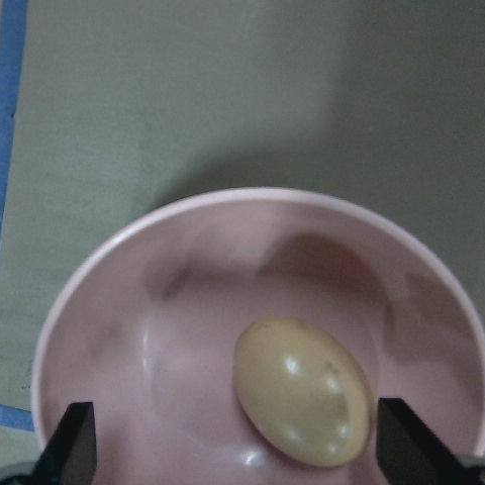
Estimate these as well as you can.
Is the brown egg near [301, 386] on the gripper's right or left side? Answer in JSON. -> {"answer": "right"}
